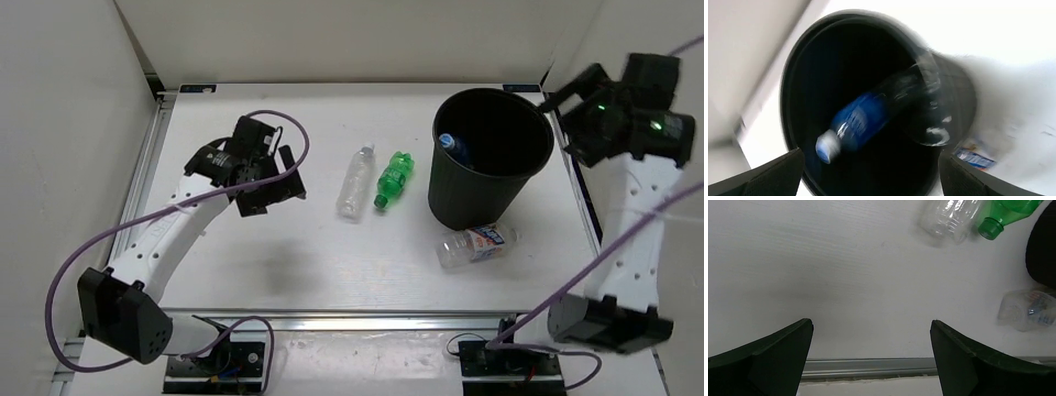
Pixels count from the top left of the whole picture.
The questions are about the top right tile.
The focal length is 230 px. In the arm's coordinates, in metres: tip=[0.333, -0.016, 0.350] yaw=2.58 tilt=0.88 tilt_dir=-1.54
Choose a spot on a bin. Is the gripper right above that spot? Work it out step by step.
Bin: pixel (810, 67)
Where the gripper would land: (978, 109)
Offset right in the image ≈ -0.179 m
Offset up in the image ≈ 0.068 m
Image right, in the arm's axes = (cos(yaw), sin(yaw)) = (cos(2.58), sin(2.58)) = (-0.846, 0.533)
Image up, in the arm's axes = (-sin(yaw), cos(yaw)) = (-0.533, -0.846)
Move = offset right × image right + offset up × image up = -0.179 × (-0.846, 0.533) + 0.068 × (-0.533, -0.846) = (0.115, -0.153) m
Target = tip + move = (0.333, -0.016) + (0.115, -0.153) = (0.448, -0.169) m
Length of the move = √(0.115² + (-0.153)²) = 0.191 m
Lined up (within 0.02 m)? 0.191 ≥ 0.02, so no
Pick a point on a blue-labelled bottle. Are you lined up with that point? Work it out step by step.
Blue-labelled bottle: pixel (860, 123)
Where the gripper would land: (978, 109)
Offset right in the image ≈ -0.113 m
Offset up in the image ≈ -0.008 m
Image right, in the arm's axes = (cos(yaw), sin(yaw)) = (cos(2.58), sin(2.58)) = (-0.846, 0.533)
Image up, in the arm's axes = (-sin(yaw), cos(yaw)) = (-0.533, -0.846)
Move = offset right × image right + offset up × image up = -0.113 × (-0.846, 0.533) + (-0.008) × (-0.533, -0.846) = (0.100, -0.053) m
Target = tip + move = (0.333, -0.016) + (0.100, -0.053) = (0.433, -0.069) m
Length of the move = √(0.100² + (-0.053)²) = 0.113 m
Lined up (within 0.02 m)? 0.113 ≥ 0.02, so no
